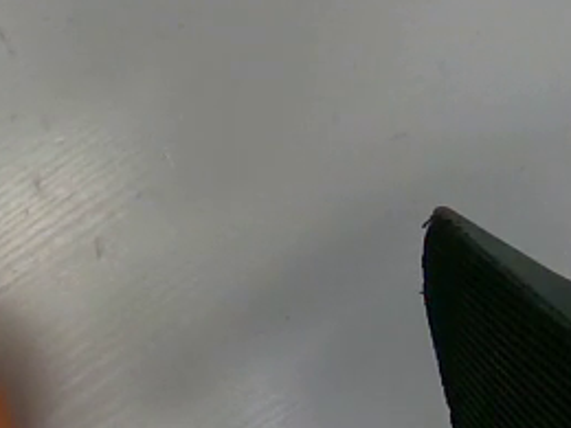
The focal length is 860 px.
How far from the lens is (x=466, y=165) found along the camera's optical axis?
0.397 m

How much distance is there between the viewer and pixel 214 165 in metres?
0.381

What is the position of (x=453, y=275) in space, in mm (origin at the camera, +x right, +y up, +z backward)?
(25, -9, -134)

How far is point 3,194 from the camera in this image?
369 millimetres

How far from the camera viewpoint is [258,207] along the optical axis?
0.384 meters

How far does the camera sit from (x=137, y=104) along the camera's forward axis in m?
0.378

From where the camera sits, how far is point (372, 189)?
391 mm

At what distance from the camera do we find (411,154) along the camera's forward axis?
394mm

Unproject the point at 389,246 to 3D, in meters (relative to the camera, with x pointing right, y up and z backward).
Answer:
(0.046, -0.014, -0.391)

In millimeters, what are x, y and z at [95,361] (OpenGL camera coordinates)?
(-82, -63, -373)

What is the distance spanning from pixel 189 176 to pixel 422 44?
0.123 meters

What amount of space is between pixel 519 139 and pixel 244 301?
0.145 m

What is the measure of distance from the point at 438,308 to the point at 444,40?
275mm

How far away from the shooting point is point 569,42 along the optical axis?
15.94 inches

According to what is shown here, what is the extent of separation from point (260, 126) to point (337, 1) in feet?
0.224

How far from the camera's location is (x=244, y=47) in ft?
1.262

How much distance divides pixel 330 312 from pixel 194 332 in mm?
60
